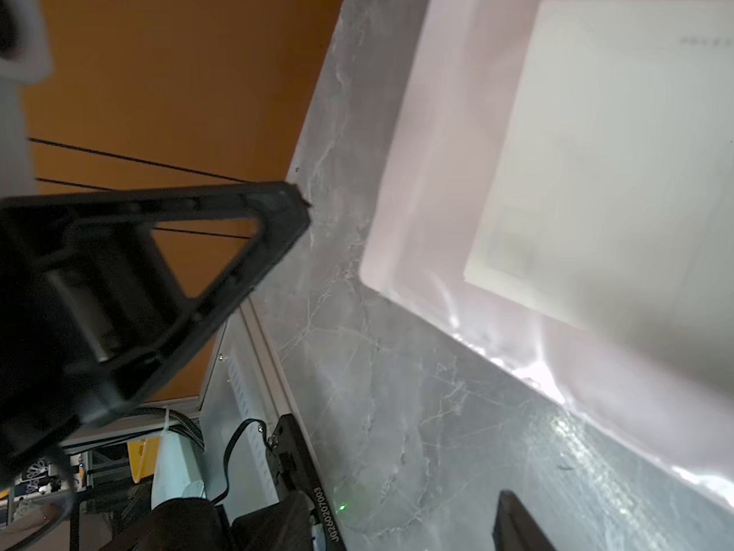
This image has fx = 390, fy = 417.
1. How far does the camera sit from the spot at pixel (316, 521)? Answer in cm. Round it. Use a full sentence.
Along the camera's viewing axis, the spot at pixel (316, 521) is 33 centimeters out.
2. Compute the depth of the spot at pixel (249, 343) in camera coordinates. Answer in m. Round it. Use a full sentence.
The camera sees the spot at pixel (249, 343) at a depth of 0.50 meters.
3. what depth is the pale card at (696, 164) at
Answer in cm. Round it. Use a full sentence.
Seen from the camera, the pale card at (696, 164) lies at a depth of 10 centimeters.
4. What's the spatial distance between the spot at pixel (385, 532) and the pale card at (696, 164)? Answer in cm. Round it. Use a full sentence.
A string stretched from the spot at pixel (385, 532) to the pale card at (696, 164) would measure 28 centimeters.
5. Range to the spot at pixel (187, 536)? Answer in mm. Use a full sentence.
The distance between the lens and the spot at pixel (187, 536) is 279 millimeters.
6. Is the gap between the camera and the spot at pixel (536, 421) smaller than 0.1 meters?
No
